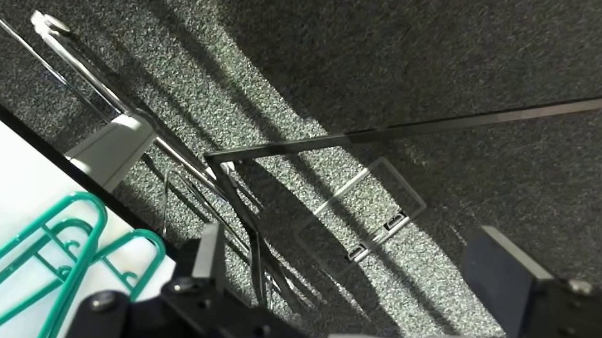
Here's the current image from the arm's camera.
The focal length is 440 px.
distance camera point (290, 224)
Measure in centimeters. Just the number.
126.4
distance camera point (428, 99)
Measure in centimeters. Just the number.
119.9
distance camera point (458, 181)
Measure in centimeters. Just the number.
127.8
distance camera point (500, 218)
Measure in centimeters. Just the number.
132.7
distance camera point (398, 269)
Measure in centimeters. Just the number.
134.5
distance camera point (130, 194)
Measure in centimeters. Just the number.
117.5
